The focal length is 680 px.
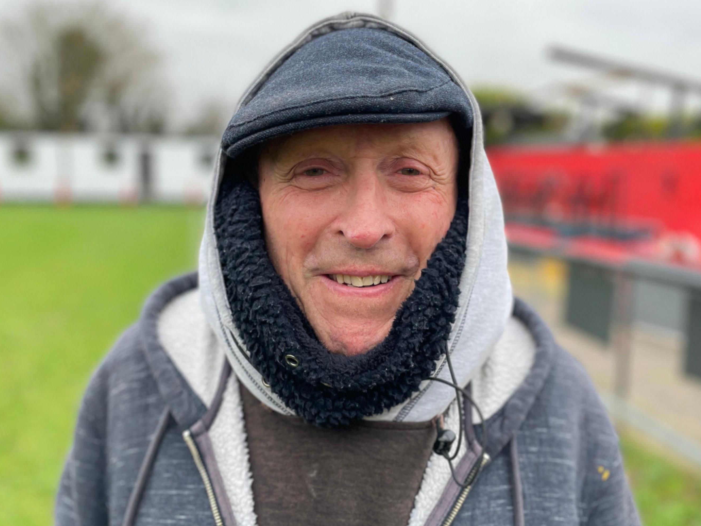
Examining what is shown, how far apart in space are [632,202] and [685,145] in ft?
3.87

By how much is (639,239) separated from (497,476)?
29.9 ft

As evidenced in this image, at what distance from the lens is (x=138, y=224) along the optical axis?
845 inches

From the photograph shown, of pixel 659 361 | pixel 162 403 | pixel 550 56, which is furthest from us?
pixel 550 56

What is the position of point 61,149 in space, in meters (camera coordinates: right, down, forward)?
(-13.15, -5.16, 30.79)

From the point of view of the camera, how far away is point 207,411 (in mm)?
1309

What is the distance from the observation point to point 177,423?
132cm

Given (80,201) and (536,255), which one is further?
(80,201)

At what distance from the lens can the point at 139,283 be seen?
1028cm

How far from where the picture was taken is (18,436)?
15.1 ft

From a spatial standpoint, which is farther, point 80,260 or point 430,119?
point 80,260

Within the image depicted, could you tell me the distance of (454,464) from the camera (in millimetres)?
1233

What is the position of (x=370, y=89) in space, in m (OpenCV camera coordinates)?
(0.03, -0.26, 1.02)

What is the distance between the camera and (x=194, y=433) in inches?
50.7

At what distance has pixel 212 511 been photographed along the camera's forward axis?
1.24 m

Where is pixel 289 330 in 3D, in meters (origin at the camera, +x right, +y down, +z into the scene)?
(-0.10, 0.11, 1.13)

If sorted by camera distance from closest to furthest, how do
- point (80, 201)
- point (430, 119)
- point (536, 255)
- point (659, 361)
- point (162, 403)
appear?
point (430, 119) → point (162, 403) → point (659, 361) → point (536, 255) → point (80, 201)

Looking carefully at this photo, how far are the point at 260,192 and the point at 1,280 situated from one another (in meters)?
10.6

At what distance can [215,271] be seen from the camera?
1199 millimetres

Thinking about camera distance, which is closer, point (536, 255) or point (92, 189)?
point (536, 255)

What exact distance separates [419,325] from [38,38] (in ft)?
134

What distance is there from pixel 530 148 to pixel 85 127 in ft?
103

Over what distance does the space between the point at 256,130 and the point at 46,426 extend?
4.42m
